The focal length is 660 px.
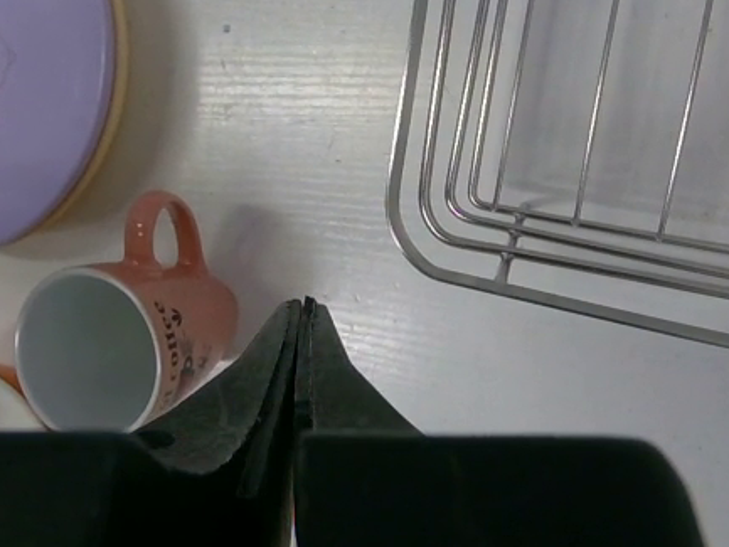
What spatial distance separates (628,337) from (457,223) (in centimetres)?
8.4

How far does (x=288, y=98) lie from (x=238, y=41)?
0.038 meters

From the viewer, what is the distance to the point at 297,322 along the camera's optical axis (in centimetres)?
13.0

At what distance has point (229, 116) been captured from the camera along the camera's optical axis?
0.313m

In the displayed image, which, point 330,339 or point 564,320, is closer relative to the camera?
point 330,339

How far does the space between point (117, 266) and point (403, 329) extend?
0.420 ft

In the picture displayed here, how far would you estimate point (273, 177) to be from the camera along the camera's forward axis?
31.2cm

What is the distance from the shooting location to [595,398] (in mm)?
287

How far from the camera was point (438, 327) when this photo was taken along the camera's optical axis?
0.301m

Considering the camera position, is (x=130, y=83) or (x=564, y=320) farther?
(x=130, y=83)

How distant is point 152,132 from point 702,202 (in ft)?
0.824

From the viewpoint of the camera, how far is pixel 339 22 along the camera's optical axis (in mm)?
293

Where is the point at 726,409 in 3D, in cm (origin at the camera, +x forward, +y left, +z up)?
(27.4, -14.4, -5.4)

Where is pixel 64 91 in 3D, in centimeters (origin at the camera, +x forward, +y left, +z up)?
(32.1, 15.1, 9.2)

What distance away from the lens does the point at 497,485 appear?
1.32 inches

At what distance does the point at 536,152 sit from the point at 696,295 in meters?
0.085

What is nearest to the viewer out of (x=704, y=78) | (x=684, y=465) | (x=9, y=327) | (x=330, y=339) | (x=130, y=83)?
(x=330, y=339)

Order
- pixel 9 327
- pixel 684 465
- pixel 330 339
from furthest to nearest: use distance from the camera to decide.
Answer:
pixel 9 327 > pixel 684 465 > pixel 330 339

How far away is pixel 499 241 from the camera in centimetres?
28.9

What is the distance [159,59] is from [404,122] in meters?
0.129

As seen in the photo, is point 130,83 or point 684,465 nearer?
point 684,465

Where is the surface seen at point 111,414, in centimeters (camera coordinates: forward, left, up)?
(26.3, 10.1, -5.7)

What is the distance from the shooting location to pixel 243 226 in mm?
319
